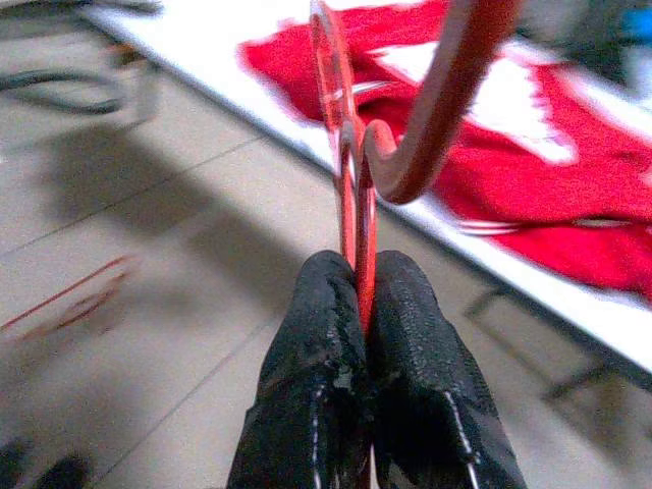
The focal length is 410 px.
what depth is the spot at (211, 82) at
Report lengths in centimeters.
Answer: Maybe 36.1cm.
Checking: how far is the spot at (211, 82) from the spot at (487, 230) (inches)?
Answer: Approximately 10.3in.
